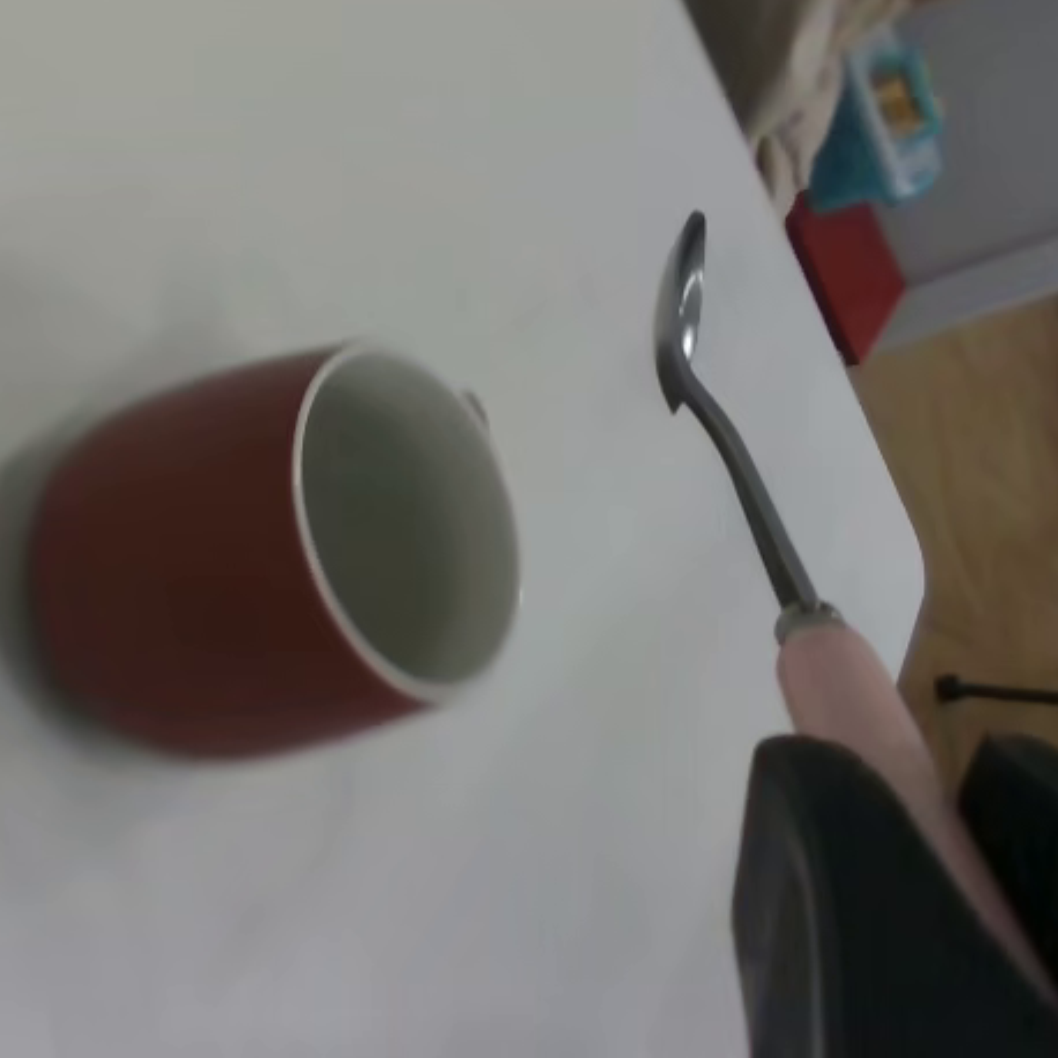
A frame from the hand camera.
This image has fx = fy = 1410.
Question: What's the camera's distance to the red cup at pixel (273, 550)? Answer in a sentence.
Answer: The depth is 11.0 inches.

Question: Quick check: width of the red cup at pixel (273, 550)? Tell me briefly.
Answer: Best guess: 4.5 inches.

